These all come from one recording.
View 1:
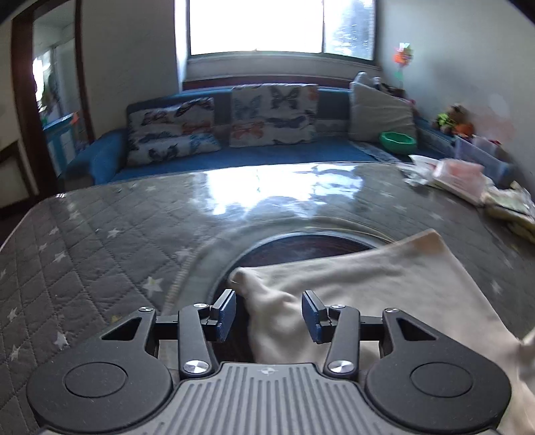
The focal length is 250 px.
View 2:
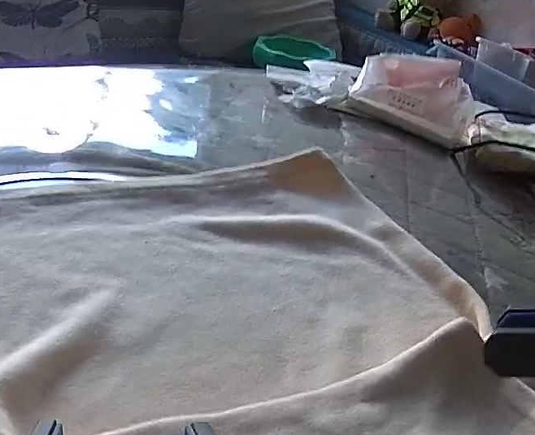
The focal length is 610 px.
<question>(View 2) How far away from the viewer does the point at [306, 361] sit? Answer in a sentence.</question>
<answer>The distance between the lens and the point at [306, 361] is 26.2cm.</answer>
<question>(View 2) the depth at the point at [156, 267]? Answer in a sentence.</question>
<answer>From where the picture was taken, the point at [156, 267] is about 29.7cm away.</answer>
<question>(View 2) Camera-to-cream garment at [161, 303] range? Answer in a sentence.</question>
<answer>The cream garment at [161, 303] has a depth from the camera of 27.3cm.</answer>
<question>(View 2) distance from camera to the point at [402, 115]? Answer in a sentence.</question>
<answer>The distance from the camera to the point at [402, 115] is 60.1cm.</answer>
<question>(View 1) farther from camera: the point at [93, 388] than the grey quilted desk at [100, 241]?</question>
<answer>no</answer>
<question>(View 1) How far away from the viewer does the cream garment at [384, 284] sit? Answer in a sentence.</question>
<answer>From where the picture was taken, the cream garment at [384, 284] is about 25.0cm away.</answer>
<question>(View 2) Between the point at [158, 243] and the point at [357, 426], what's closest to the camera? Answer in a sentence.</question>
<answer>In the depth comparison of the point at [158, 243] and the point at [357, 426], the closer one is the point at [357, 426].</answer>
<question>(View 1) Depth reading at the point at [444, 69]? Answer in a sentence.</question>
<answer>Looking through the camera, the point at [444, 69] is about 133.3cm away.</answer>
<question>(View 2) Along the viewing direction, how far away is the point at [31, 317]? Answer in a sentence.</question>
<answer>In camera coordinates, the point at [31, 317] has a depth of 23.9cm.</answer>
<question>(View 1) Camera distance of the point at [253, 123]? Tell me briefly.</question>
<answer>The point at [253, 123] sits 154.7cm from the camera.</answer>
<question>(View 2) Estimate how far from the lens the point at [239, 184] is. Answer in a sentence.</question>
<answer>As far as I can tell, the point at [239, 184] is 39.2cm from the camera.</answer>
